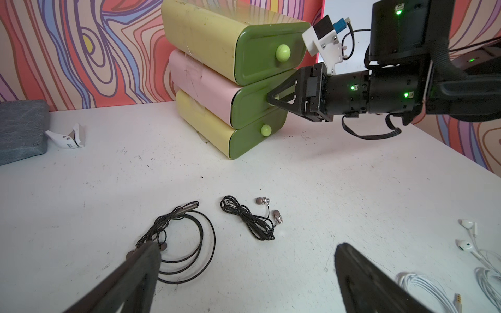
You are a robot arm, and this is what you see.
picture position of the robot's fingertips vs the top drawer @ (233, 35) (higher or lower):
lower
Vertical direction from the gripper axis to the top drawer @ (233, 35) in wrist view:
up
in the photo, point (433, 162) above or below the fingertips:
above
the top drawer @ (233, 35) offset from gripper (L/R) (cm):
left 2.3
